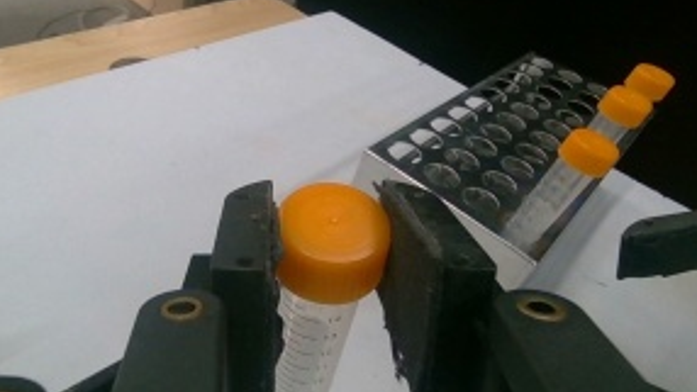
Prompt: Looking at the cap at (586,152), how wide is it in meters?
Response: Approximately 0.020 m.

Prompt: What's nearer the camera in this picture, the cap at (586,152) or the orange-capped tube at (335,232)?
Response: The orange-capped tube is nearer.

